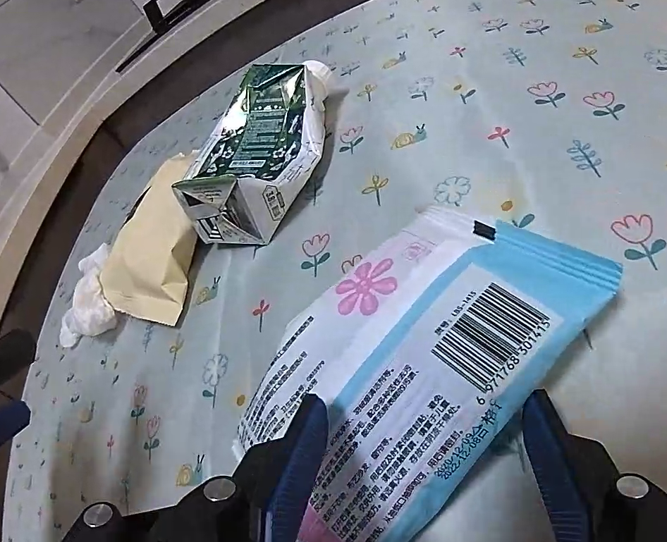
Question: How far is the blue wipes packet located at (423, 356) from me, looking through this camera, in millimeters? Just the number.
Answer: 119

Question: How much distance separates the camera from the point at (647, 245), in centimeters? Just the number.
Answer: 12

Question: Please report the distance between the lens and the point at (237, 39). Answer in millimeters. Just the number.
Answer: 616

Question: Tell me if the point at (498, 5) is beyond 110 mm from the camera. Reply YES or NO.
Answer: YES

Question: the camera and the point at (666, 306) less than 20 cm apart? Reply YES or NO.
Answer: YES

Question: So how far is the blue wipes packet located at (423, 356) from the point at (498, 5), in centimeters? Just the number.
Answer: 27

